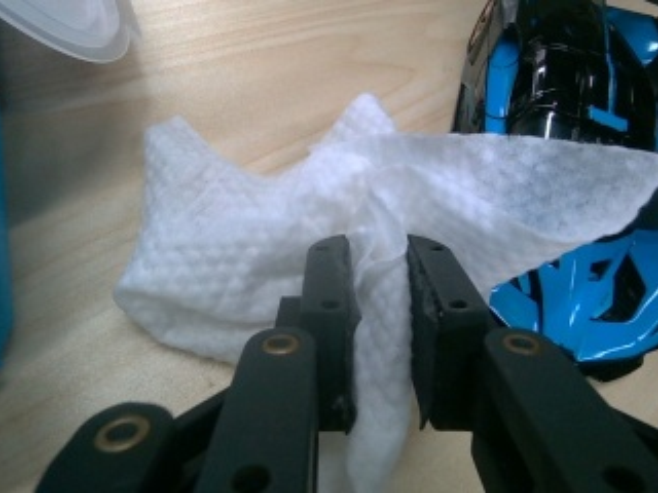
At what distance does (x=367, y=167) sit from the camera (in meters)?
0.095

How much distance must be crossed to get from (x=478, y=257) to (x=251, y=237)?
4.6cm

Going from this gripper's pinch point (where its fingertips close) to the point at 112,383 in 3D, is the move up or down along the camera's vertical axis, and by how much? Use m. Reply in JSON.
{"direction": "down", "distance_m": 0.022}

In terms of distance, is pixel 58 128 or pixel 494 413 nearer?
pixel 494 413

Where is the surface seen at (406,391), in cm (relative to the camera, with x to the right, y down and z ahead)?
(1.4, 2.7, 8.2)

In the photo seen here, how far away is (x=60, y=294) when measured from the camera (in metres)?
0.101

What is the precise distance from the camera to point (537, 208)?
8.7 cm

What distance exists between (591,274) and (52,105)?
0.147 m

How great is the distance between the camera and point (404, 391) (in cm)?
8.2

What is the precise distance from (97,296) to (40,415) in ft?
0.087

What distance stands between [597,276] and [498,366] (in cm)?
6.4

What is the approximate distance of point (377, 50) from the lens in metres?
0.162

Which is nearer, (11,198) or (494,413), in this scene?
(494,413)

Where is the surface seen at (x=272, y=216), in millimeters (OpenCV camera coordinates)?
(-12, -6, 92)

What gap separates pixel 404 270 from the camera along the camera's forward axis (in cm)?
8.7

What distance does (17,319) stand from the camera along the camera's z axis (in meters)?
0.097

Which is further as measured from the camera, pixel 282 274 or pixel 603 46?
pixel 603 46

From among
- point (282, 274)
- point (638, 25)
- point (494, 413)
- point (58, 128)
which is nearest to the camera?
point (494, 413)

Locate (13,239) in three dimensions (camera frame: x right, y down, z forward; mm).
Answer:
(-74, -2, 104)

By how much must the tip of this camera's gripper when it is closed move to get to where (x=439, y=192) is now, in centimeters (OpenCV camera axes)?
(1.1, -1.8, -2.5)

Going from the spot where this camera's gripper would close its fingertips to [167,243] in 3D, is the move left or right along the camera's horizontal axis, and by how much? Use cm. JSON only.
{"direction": "left", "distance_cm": 4.2}

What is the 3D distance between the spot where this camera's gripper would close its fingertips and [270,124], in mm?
58

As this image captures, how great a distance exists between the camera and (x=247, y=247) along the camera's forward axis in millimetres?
88

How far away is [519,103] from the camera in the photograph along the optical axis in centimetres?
12.6

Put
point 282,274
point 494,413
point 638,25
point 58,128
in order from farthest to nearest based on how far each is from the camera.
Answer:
point 638,25 → point 58,128 → point 282,274 → point 494,413

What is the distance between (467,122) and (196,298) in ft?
0.323

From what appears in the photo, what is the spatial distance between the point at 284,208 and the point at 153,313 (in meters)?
0.033
